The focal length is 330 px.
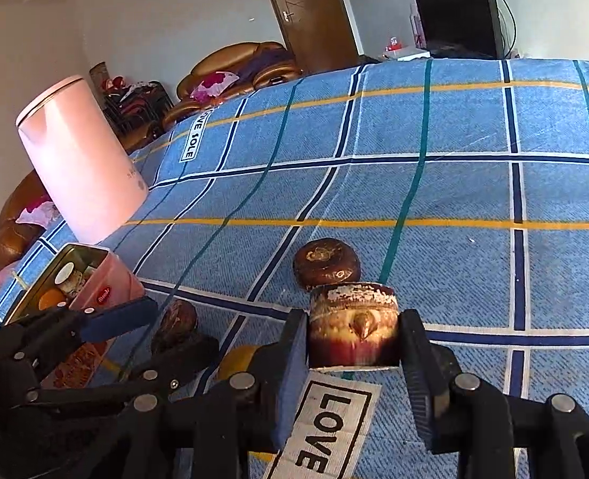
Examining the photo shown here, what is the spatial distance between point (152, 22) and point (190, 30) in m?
0.543

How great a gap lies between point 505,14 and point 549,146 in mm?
1452

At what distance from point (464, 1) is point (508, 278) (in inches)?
63.43

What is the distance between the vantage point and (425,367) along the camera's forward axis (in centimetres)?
7.7

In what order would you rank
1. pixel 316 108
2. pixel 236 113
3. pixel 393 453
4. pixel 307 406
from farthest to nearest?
pixel 236 113 > pixel 316 108 > pixel 307 406 > pixel 393 453

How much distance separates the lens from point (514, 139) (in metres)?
0.211

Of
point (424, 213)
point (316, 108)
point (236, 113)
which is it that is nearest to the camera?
point (424, 213)

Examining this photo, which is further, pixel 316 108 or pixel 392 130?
pixel 316 108

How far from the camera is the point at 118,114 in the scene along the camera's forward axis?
11.155 feet

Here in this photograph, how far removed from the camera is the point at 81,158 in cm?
34.9

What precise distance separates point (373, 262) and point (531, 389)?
11.6 cm

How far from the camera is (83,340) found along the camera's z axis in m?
0.160

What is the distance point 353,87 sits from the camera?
1.022ft

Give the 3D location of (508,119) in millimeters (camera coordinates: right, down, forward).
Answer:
(176, -103, 218)

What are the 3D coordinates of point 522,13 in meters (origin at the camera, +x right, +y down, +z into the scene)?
(0.942, -1.005, 0.909)

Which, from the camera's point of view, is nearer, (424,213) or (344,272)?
(344,272)

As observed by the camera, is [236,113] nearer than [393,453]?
No

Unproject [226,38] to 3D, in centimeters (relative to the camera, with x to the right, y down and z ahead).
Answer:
(-95.2, -248.0, 350.6)

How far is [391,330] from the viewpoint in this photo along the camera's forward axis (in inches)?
4.04

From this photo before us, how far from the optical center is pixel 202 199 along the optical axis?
1.149ft

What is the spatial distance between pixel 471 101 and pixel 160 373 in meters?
0.303

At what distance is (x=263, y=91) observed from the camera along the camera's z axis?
390 millimetres

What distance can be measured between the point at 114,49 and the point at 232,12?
5.381ft
